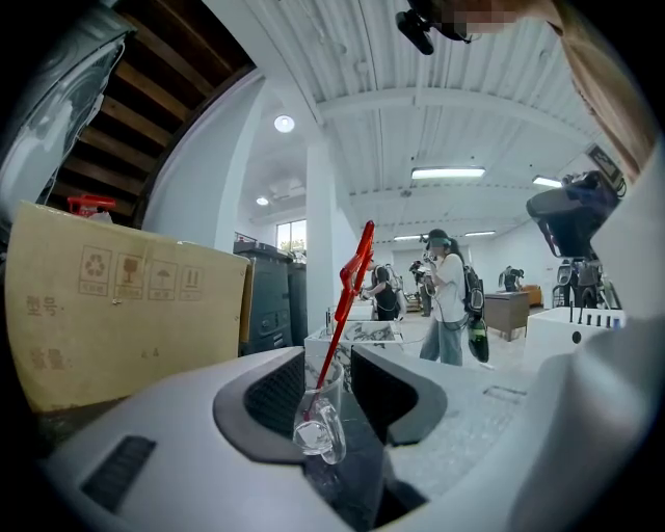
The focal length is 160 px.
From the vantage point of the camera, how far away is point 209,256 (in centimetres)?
29.2

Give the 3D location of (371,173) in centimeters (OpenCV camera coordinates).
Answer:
(66.2, -157.9, 236.3)

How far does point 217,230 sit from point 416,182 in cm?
323.0

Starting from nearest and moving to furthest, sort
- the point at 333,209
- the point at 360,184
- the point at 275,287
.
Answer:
1. the point at 275,287
2. the point at 333,209
3. the point at 360,184

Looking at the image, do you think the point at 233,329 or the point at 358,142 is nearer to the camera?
the point at 233,329

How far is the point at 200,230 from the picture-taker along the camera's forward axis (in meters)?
0.574

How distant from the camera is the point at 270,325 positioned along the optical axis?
918 mm

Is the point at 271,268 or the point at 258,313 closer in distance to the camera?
the point at 258,313

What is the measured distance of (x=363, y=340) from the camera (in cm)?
103.4

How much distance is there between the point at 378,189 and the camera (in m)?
2.810

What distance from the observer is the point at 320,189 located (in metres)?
1.407

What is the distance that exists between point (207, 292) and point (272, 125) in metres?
3.208

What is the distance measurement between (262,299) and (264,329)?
0.596 ft

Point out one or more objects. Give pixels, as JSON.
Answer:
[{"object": "red star stick", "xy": [349, 301]}]

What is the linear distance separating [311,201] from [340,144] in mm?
1127

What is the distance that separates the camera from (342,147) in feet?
6.025

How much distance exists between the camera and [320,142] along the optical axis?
1493mm

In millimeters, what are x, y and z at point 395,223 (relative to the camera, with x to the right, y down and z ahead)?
(1879, -1280, 4385)
